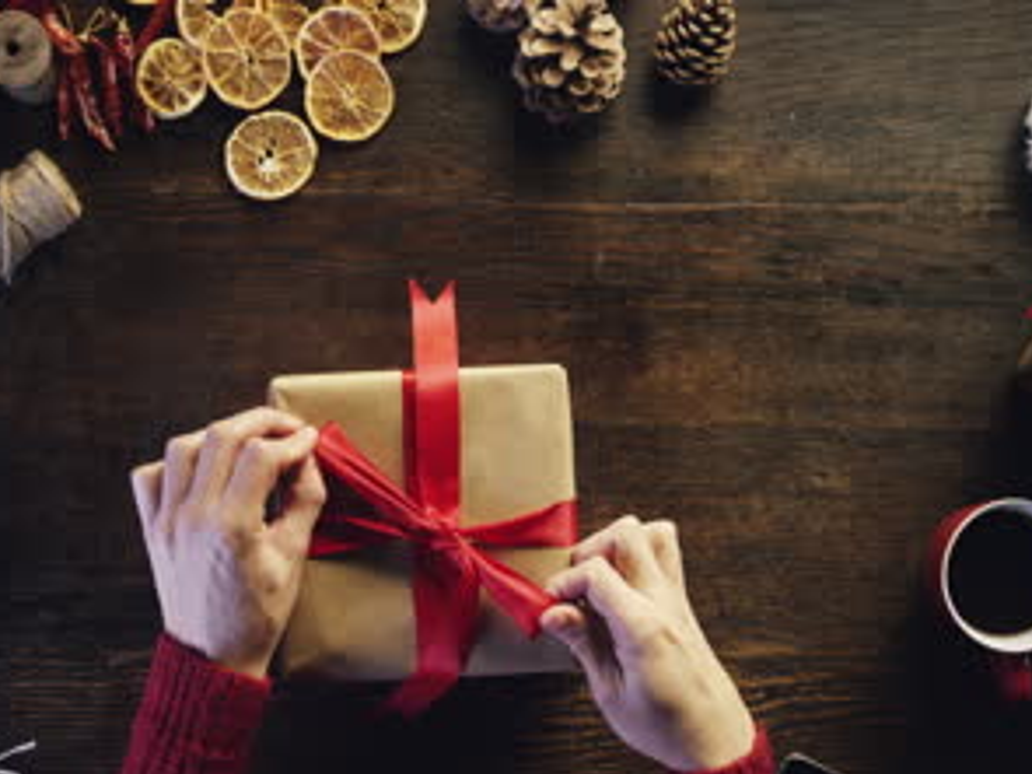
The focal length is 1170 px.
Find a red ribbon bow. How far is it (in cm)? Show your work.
Location: (435, 516)
Opposite edges: (411, 285), (453, 684)
Size in the image = sqrt((453 - 411)**2 + (684 - 285)**2) = 401 px
Actual size ~ 19.4 cm
Distance = focal length * actual size / size in the image = 1170 * 19.4 / 401 = 56.6 cm
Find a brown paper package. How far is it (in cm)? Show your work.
Location: (491, 492)
Opposite edges: (348, 677), (519, 365)
Size in the image = sqrt((519 - 348)**2 + (677 - 365)**2) = 356 px
Actual size ~ 17.5 cm
Distance = focal length * actual size / size in the image = 1170 * 17.5 / 356 = 57.5 cm
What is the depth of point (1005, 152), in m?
0.689
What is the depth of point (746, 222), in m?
0.681
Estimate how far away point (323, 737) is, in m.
0.656
